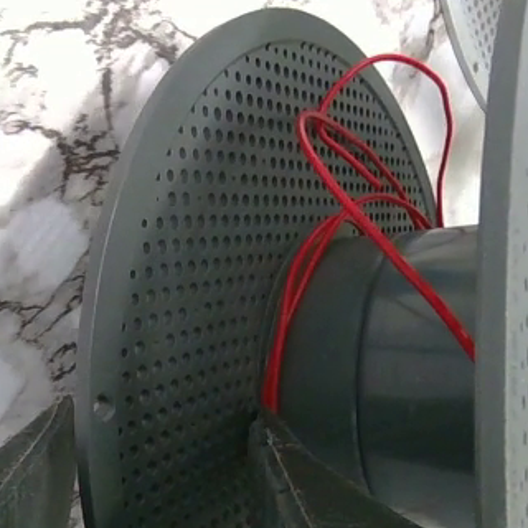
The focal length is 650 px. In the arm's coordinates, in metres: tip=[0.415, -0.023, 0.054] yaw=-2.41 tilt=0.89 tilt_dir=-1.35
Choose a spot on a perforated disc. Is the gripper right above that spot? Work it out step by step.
Perforated disc: pixel (216, 195)
Going straight down, the gripper lands at: (158, 424)
Gap right in the image ≈ 0.019 m
Gap up in the image ≈ 0.053 m
Image right, in the arm's axes = (cos(yaw), sin(yaw)) = (cos(-2.41), sin(-2.41)) = (-0.744, -0.668)
Image up, in the arm's axes = (-sin(yaw), cos(yaw)) = (0.668, -0.744)
Move = gap right * image right + gap up * image up = 0.019 * (-0.744, -0.668) + 0.053 * (0.668, -0.744) = (0.021, -0.052) m
Goal = tip + move = (0.415, -0.023) + (0.021, -0.052) = (0.436, -0.075) m
Length of the move = sqrt(0.021^2 + (-0.052)^2) = 0.056 m
Lined up (within 0.02 m)? 0.056 >= 0.02, so no
